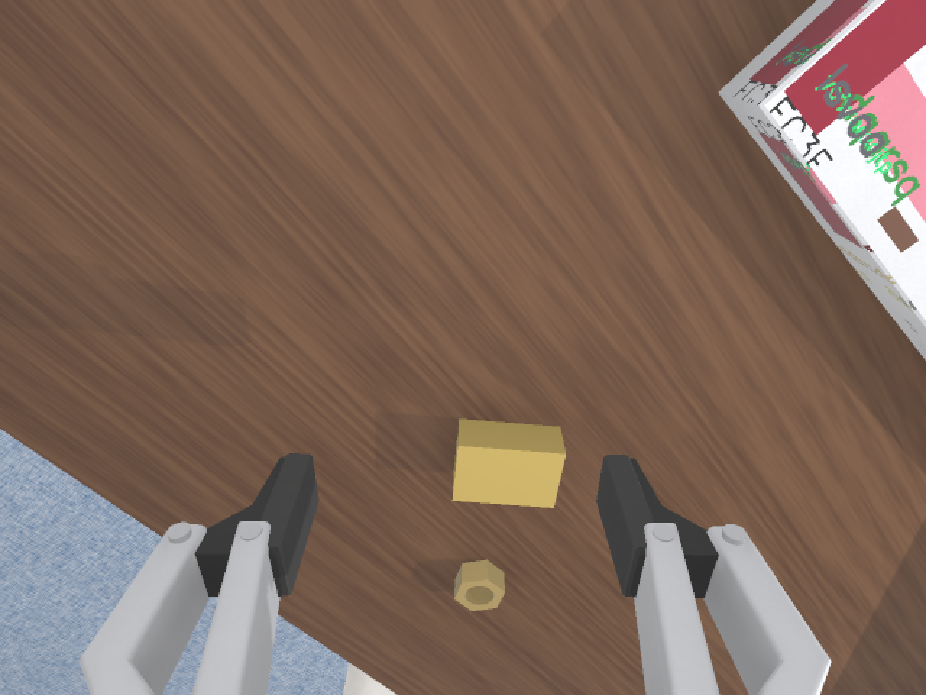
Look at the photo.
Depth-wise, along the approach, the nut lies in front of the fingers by five centimetres.
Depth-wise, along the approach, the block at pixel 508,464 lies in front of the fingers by four centimetres.
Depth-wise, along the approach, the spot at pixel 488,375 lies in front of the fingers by six centimetres.
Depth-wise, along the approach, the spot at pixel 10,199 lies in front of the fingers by six centimetres.
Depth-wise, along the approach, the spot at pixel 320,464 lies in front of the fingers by six centimetres.
